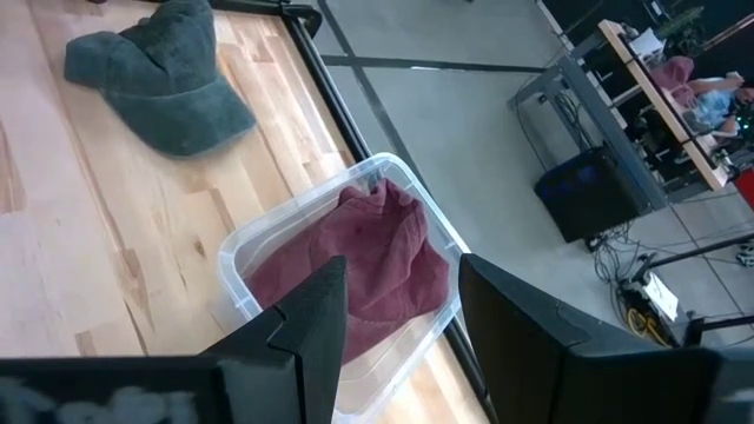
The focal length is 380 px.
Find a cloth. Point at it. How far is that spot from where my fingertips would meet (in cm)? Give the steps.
Where the fingertips would meet: at (412, 274), depth ≈ 10.9 cm
Cloth: at (372, 229), depth ≈ 41.1 cm
Ahead = object depth - fingertip depth = 41.1 - 10.9 = 30.2 cm
Right of the fingertips ≈ -1.3 cm
Down from the fingertips ≈ 0.3 cm
Total distance = √(ahead² + right² + down²) = √(30.2² + (-1.3)² + 0.3²) = 30.2 cm
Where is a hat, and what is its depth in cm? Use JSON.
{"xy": [150, 64], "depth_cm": 43.7}
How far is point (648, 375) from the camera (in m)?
0.044
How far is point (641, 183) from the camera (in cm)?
237.4
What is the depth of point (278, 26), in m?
0.662
